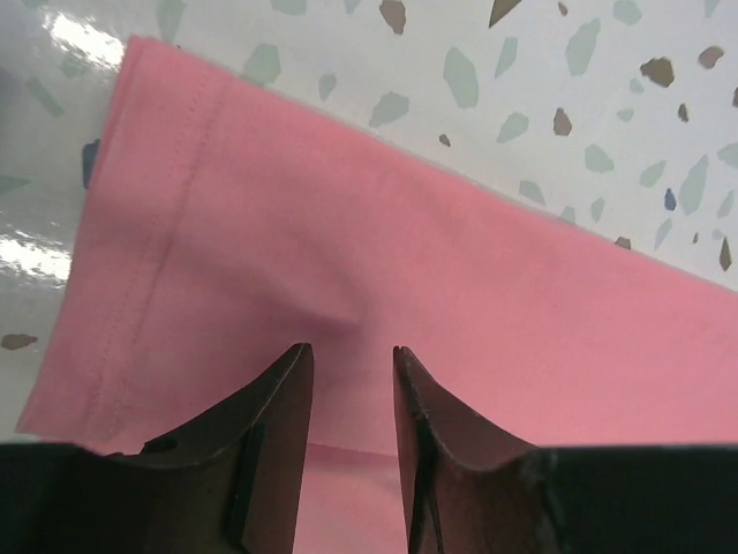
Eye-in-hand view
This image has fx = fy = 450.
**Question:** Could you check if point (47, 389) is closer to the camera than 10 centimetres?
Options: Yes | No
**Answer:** No

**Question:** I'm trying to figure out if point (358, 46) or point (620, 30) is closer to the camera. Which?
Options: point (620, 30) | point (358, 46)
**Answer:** point (358, 46)

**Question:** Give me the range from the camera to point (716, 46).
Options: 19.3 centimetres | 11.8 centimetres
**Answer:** 19.3 centimetres

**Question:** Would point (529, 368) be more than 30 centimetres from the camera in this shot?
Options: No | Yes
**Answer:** No

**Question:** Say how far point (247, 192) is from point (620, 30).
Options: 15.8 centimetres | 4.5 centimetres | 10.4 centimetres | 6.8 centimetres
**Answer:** 15.8 centimetres

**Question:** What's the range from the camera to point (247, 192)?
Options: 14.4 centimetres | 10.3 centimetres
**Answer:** 14.4 centimetres

